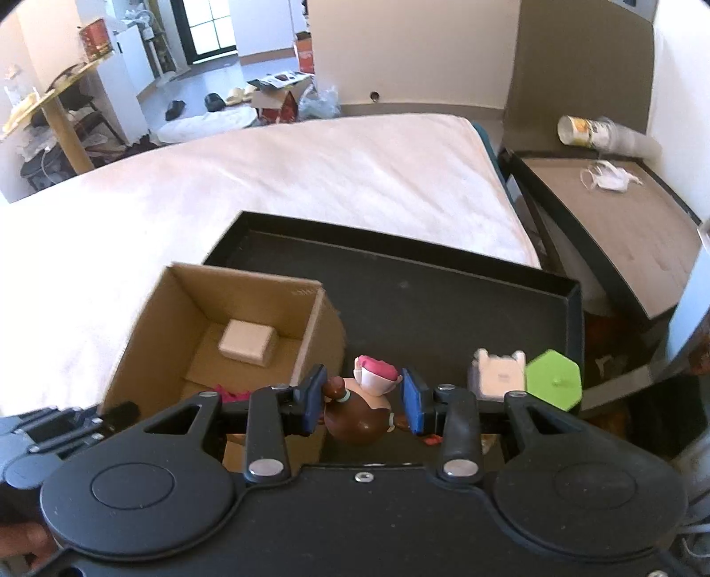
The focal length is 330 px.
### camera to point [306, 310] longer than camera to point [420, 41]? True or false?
false

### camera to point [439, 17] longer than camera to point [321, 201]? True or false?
true

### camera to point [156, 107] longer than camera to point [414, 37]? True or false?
true

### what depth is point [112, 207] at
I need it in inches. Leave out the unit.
18.9

